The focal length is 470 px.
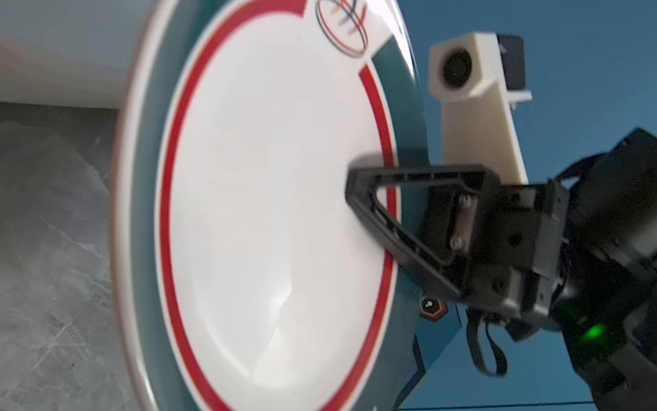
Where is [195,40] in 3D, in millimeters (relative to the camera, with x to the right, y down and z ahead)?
(-37, -42, 126)

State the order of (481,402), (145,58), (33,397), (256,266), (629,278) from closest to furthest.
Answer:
1. (145,58)
2. (256,266)
3. (33,397)
4. (629,278)
5. (481,402)

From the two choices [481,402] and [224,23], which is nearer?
[224,23]

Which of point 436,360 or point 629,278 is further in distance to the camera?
point 436,360

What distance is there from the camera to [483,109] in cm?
28.4

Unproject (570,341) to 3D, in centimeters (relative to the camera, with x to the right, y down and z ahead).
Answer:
(14.7, 8.0, 31.9)

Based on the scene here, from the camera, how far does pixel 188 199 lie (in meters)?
0.135

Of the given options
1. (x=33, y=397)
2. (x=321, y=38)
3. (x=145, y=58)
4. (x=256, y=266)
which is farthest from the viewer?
(x=33, y=397)

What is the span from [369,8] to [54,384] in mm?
237

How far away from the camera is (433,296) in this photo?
256mm

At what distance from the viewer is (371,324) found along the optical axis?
23.5cm

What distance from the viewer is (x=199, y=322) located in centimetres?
14.0

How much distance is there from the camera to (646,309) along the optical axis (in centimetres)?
29.7

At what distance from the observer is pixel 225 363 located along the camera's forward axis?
0.150 metres

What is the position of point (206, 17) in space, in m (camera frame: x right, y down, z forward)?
(-0.035, -0.049, 0.129)

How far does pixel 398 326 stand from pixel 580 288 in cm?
12.7

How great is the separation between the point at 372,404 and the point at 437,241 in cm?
8.4

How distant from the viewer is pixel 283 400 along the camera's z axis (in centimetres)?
17.7

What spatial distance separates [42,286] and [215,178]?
0.506 feet

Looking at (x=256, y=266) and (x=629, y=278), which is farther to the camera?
(x=629, y=278)

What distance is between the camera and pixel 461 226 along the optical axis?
25.4 cm

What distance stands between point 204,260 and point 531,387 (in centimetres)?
66.8

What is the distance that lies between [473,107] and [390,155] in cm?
6.7
